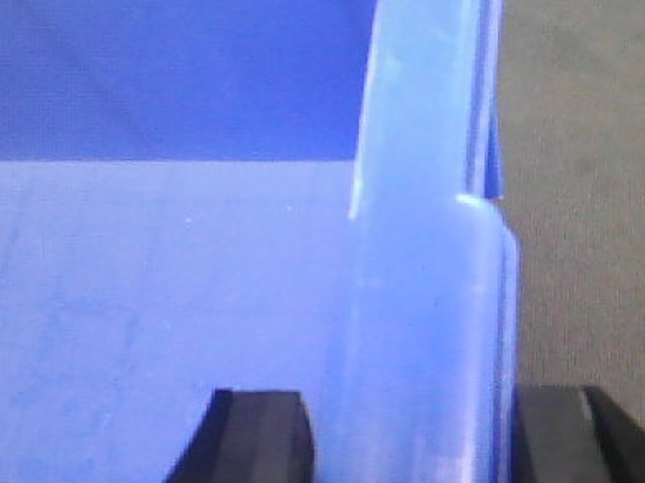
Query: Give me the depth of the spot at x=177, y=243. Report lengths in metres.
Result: 0.321 m
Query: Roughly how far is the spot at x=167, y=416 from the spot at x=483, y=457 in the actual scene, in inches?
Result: 8.3 in
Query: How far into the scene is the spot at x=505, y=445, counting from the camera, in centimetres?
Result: 9.7 cm
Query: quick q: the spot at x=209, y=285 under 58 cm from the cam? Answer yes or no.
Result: Yes
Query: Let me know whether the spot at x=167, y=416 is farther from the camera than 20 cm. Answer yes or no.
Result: Yes
